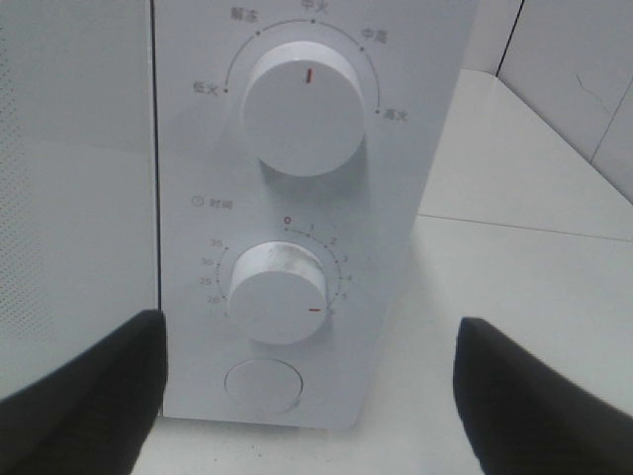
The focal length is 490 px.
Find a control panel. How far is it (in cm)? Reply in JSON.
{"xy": [296, 208], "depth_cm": 17.5}
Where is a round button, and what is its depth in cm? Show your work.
Pixel: (262, 385)
Edge pixels: (226, 376), (300, 395)
Apparent size = sqrt((300 - 226)^2 + (395 - 376)^2) = 76 px
Real size: about 3.5 cm
Distance = focal length * real size / apparent size = 490 * 3.5 / 76 = 22.6 cm
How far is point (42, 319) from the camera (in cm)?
20.0
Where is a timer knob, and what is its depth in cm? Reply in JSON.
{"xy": [279, 292], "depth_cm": 17.4}
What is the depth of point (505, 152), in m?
0.63
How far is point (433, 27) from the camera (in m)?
0.14
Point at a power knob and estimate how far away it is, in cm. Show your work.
Pixel: (305, 108)
Edge pixels: (302, 41), (302, 175)
Apparent size = 175 - 41 = 134 px
Real size: about 3.9 cm
Distance = focal length * real size / apparent size = 490 * 3.9 / 134 = 14.3 cm
